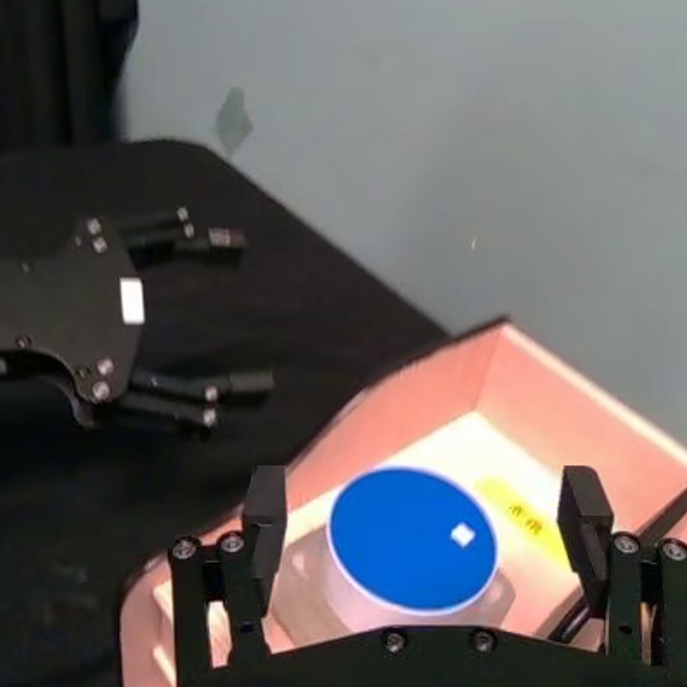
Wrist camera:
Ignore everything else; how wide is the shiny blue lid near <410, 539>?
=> 4.9 centimeters.
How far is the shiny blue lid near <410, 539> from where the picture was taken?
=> 20.2 centimeters.
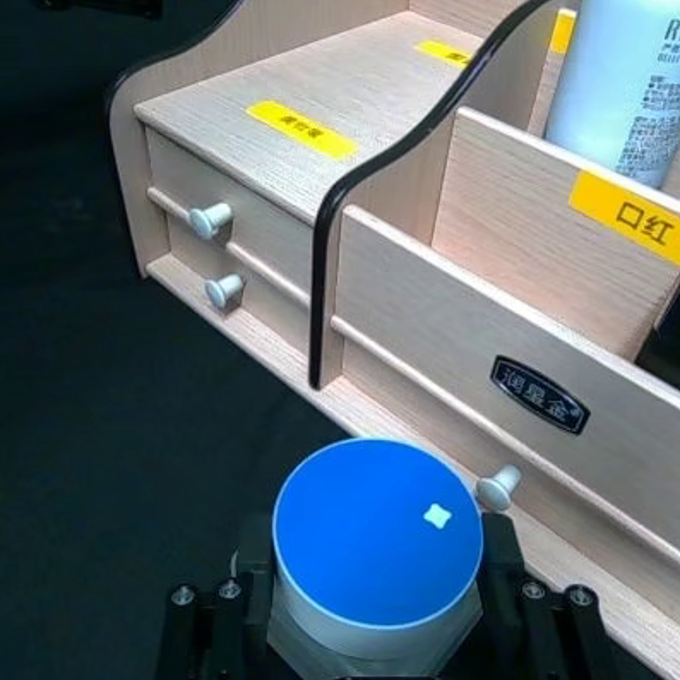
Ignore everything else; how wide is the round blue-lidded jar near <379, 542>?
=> 4.6 centimeters.
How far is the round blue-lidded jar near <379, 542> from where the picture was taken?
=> 14.9 centimeters.
